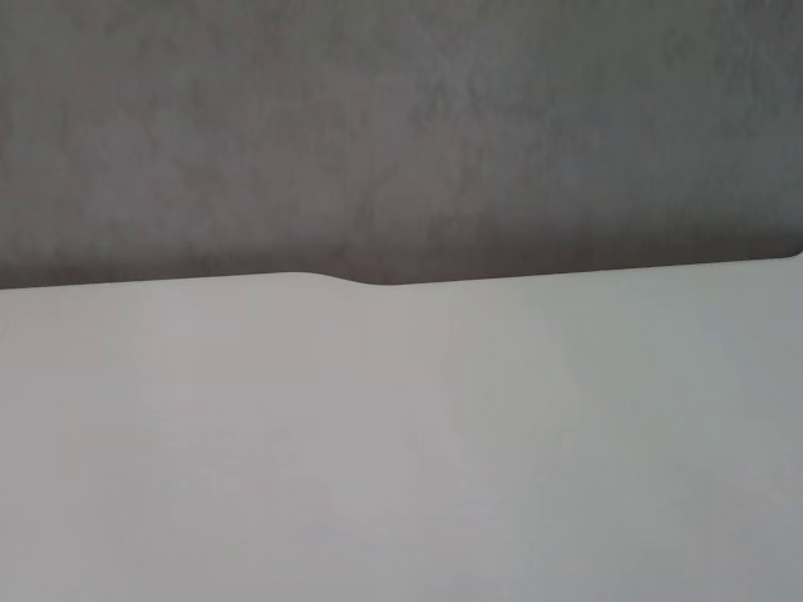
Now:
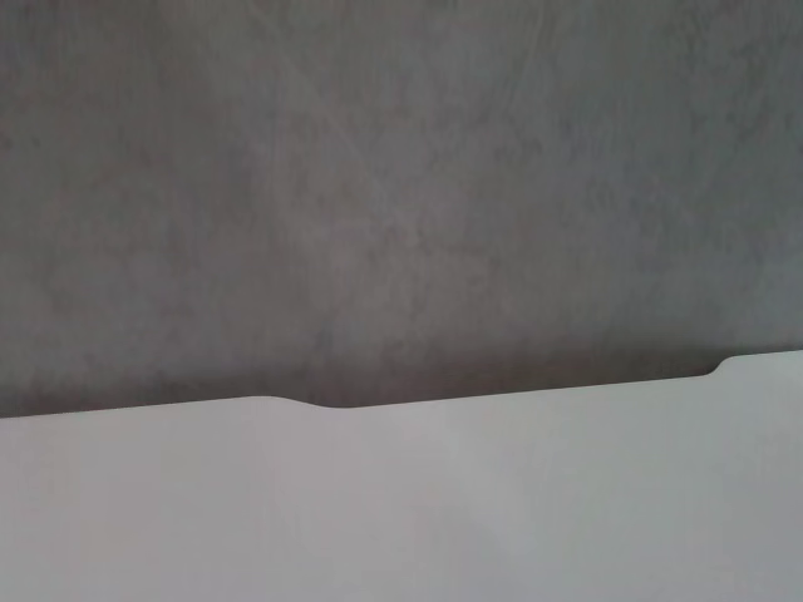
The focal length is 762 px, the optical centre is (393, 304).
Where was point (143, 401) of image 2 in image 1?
[174, 277]
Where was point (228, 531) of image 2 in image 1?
[259, 402]
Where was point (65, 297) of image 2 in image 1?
[85, 158]
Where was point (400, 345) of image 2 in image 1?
[448, 221]
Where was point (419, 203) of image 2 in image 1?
[471, 54]
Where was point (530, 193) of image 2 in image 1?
[599, 43]
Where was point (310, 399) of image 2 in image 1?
[351, 279]
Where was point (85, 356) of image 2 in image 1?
[110, 225]
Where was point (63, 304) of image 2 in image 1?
[83, 165]
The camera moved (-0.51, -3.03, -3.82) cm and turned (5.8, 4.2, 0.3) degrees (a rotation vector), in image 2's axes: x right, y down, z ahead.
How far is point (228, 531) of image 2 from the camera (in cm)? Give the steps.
Match in image 1: (259, 402)
Lens distortion: small
Without the rotation = (259, 402) rotated by (-5.8, -4.2, -0.3) degrees = (198, 485)
Parallax in y = 485 - 531 = -46 px
Pixels from centre = 485 - 304 = 181 px
Depth = (focal length * move down - pixels from centre * move ahead) / parallax = (762 * (-3.03) - 181 * (-3.82)) / (-46) = (-2308.86 - (-691.42)) / (-46) = -1617.44 / (-46) = 35.2 cm
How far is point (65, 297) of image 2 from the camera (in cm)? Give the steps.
Match in image 1: (85, 158)
Lens distortion: small
Without the rotation = (85, 158) rotated by (-5.8, -4.2, -0.3) degrees = (22, 235)
Parallax in y = 235 - 297 = -62 px
Pixels from centre = 235 - 304 = -69 px
Depth = (focal length * move down - pixels from centre * move ahead) / parallax = (762 * (-3.03) - (-69) * (-3.82)) / (-62) = (-2308.86 - 263.58) / (-62) = -2572.44 / (-62) = 41.5 cm
